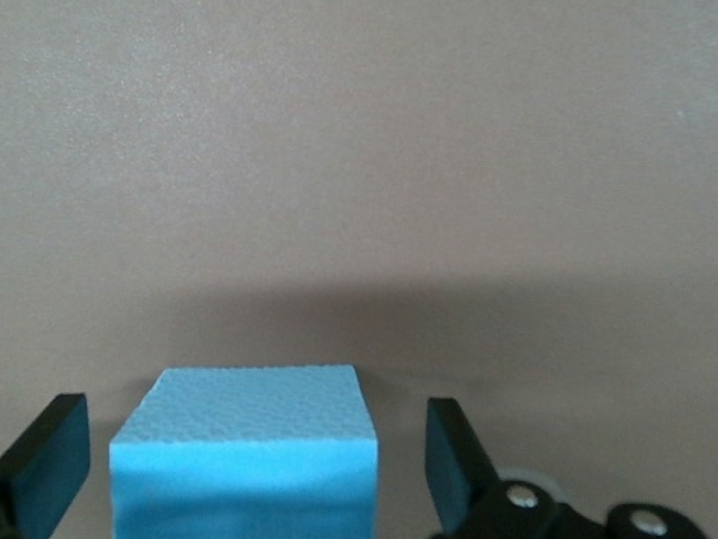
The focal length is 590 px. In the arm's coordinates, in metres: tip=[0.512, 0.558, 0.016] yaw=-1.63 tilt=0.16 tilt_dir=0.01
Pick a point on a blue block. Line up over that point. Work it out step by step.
Blue block: at (243, 466)
Where the gripper would land: (262, 410)
Gap right in the picture ≈ -0.001 m
Gap up in the picture ≈ 0.003 m
Picture right, in the arm's axes = (cos(yaw), sin(yaw)) = (cos(-1.63), sin(-1.63)) = (-0.059, -0.998)
Picture up, in the arm's axes = (-sin(yaw), cos(yaw)) = (0.998, -0.059)
Move = gap right × picture right + gap up × picture up = -0.001 × (-0.059, -0.998) + 0.003 × (0.998, -0.059) = (0.003, 0.001) m
Target = tip + move = (0.512, 0.558) + (0.003, 0.001) = (0.515, 0.559) m
Length of the move = √(0.003² + 0.001²) = 0.003 m
Lined up to begin with (within 0.02 m)? 0.003 < 0.02, so yes
